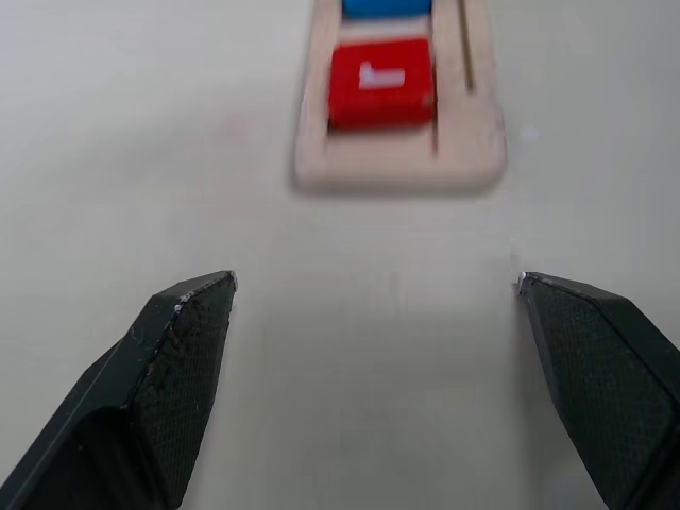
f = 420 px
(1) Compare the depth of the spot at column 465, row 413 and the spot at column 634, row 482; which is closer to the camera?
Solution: the spot at column 634, row 482
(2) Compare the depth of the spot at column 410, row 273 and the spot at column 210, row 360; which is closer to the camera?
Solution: the spot at column 210, row 360
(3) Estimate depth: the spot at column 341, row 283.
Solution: approximately 11.2cm
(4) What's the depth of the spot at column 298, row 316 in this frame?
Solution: approximately 10.9cm
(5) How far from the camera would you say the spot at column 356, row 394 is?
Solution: approximately 9.9cm
